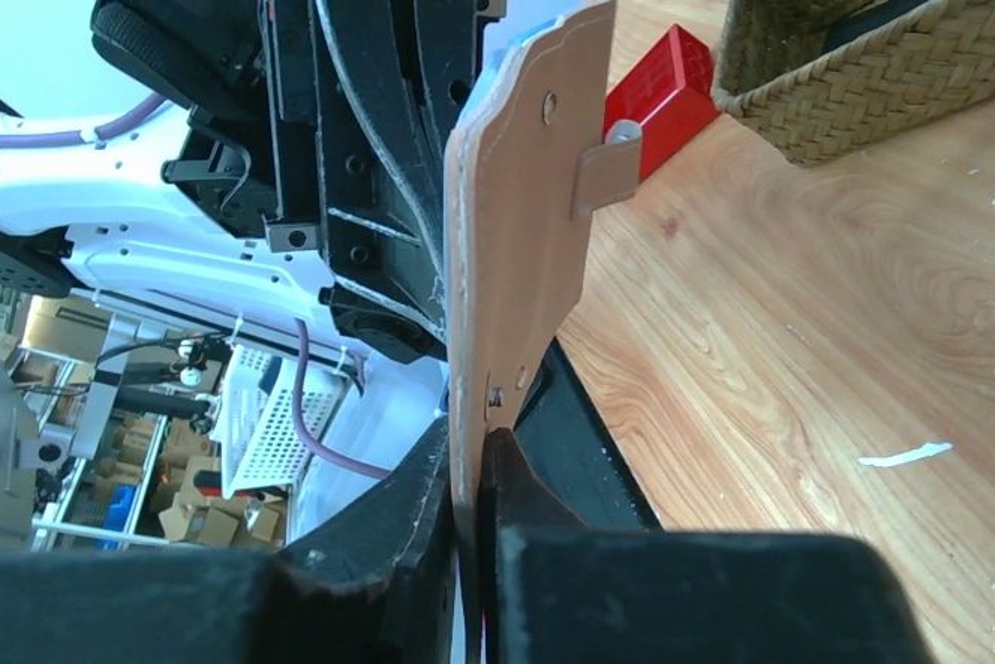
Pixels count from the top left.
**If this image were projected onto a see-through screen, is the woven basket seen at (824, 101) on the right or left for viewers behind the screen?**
Left

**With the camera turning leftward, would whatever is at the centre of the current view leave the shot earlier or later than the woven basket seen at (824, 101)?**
Later

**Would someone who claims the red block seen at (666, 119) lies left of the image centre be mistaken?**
Yes

